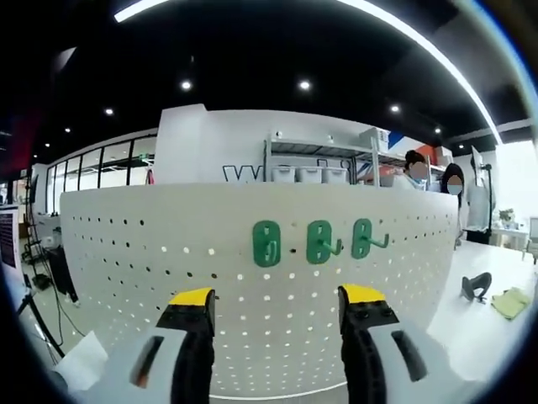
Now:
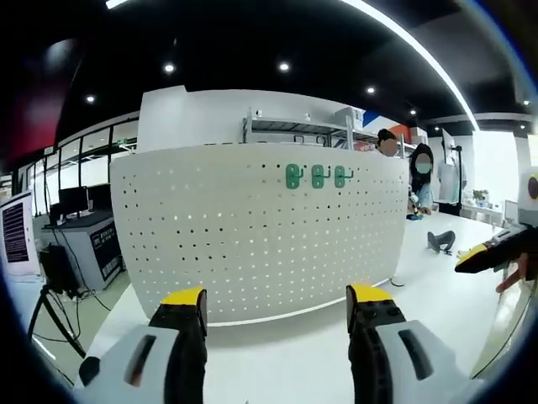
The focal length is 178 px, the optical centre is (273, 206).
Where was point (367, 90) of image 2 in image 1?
[391, 109]
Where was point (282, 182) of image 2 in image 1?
[247, 254]
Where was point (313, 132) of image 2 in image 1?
[337, 155]
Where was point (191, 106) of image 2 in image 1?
[210, 125]
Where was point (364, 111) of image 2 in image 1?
[389, 132]
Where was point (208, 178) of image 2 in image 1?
[133, 236]
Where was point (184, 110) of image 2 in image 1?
[203, 130]
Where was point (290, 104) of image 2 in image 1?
[312, 126]
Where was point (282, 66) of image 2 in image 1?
[302, 85]
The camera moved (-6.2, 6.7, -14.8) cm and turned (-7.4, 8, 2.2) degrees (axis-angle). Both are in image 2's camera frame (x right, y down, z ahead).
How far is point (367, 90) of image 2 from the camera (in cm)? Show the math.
In image 1: (391, 109)
Lens distortion: too large to triangulate
Depth ≈ 256.4 cm
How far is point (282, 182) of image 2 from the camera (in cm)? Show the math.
In image 1: (247, 254)
Lens distortion: small
Corrected for the turn = (247, 254) rotated by (7.4, -8, -2.2) degrees = (223, 232)
Parallax in x = 223 − 282 = -59 px
Pixels from centre = 223 − 273 = -50 px
Depth = (focal length × move right − pixels from centre × move ahead) ÷ parallax = (178 × (-6.2) − (-50) × (-14.8)) ÷ (-59) = (-1103.6 − 740) ÷ (-59) = -1843.6 ÷ (-59) = 31.2 cm
